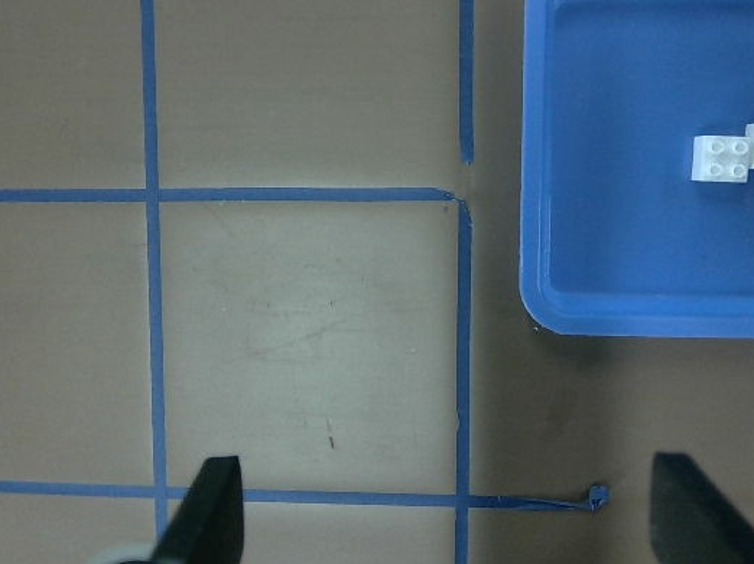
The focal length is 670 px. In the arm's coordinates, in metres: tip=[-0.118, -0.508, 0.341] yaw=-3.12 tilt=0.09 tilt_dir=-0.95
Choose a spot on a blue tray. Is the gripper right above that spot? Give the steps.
Blue tray: pixel (659, 46)
Spot straight below the gripper: (442, 279)
Error right in the picture ≈ 0.160 m
Error up in the picture ≈ 0.170 m
Picture right, in the arm's axes = (cos(yaw), sin(yaw)) = (cos(-3.12), sin(-3.12)) = (-1.000, -0.022)
Picture up, in the arm's axes = (-sin(yaw), cos(yaw)) = (0.022, -1.000)
Move = error right * picture right + error up * picture up = 0.160 * (-1.000, -0.022) + 0.170 * (0.022, -1.000) = (-0.156, -0.174) m
Target = tip + move = (-0.118, -0.508) + (-0.156, -0.174) = (-0.274, -0.682) m
Length of the move = sqrt((-0.156)^2 + (-0.174)^2) = 0.234 m
Lined up (within 0.02 m)? 0.234 >= 0.02, so no
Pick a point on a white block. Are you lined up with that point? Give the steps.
White block: pixel (720, 155)
Spot straight below the gripper: (442, 279)
Error right in the picture ≈ 0.196 m
Error up in the picture ≈ 0.090 m
Picture right, in the arm's axes = (cos(yaw), sin(yaw)) = (cos(-3.12), sin(-3.12)) = (-1.000, -0.022)
Picture up, in the arm's axes = (-sin(yaw), cos(yaw)) = (0.022, -1.000)
Move = error right * picture right + error up * picture up = 0.196 * (-1.000, -0.022) + 0.090 * (0.022, -1.000) = (-0.194, -0.094) m
Target = tip + move = (-0.118, -0.508) + (-0.194, -0.094) = (-0.312, -0.602) m
Length of the move = sqrt((-0.194)^2 + (-0.094)^2) = 0.216 m
Lined up (within 0.02 m)? 0.216 >= 0.02, so no
